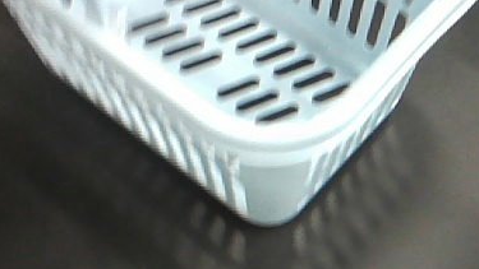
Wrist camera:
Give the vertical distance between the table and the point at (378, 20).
Relative to the table, the height of the point at (378, 20) is 46 millimeters.
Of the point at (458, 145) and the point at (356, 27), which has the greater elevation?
Of the point at (458, 145) and the point at (356, 27), the point at (356, 27) is higher.
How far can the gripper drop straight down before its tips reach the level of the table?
To bring its tips level with the table, the hand must descend 237 millimeters.
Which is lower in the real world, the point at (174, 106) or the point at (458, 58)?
The one that's lower is the point at (458, 58).
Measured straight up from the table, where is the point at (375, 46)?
The point at (375, 46) is 31 millimeters above the table.
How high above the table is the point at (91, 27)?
The point at (91, 27) is 140 millimeters above the table.
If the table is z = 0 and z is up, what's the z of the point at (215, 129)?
The point at (215, 129) is 138 millimeters above the table.
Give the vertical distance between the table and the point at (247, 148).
The point at (247, 148) is 132 millimeters above the table.
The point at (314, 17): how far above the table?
Relative to the table, the height of the point at (314, 17) is 23 millimeters.
